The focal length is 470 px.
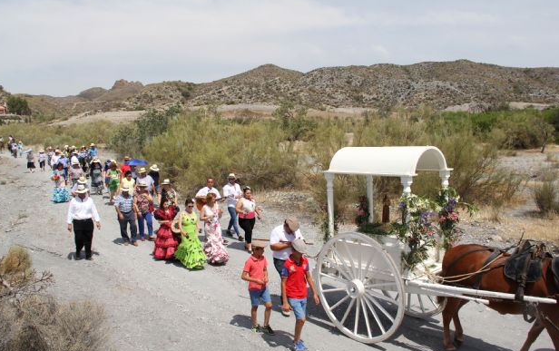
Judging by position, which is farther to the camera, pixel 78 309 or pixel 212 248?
pixel 212 248

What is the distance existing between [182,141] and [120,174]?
484 cm

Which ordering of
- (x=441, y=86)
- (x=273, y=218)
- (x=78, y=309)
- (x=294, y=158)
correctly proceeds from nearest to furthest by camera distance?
1. (x=78, y=309)
2. (x=273, y=218)
3. (x=294, y=158)
4. (x=441, y=86)

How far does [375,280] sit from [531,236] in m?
6.61

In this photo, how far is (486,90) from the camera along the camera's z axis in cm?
6834

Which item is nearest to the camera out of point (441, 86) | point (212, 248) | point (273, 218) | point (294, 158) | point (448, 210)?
point (448, 210)

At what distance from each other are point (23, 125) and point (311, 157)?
4839 cm

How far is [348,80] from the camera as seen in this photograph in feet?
255

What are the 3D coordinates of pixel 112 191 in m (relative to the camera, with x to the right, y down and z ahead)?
(-5.52, 0.54, 15.42)

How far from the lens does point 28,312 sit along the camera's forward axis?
4.94 m

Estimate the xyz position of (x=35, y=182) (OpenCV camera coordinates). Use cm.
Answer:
(-1075, 32, 2053)

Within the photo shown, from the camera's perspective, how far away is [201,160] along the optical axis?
17.4 m

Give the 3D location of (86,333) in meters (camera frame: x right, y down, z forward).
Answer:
(-2.01, 1.65, 4.86)

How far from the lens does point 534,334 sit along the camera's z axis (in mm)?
5275

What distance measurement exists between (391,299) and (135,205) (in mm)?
6688

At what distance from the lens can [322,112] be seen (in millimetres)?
54104

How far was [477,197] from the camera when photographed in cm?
1497

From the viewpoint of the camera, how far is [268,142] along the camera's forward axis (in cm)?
1851

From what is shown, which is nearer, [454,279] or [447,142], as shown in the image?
[454,279]

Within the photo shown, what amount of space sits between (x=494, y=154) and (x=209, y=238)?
33.7 ft

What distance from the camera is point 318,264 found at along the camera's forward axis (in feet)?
21.6

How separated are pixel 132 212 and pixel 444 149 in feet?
31.6
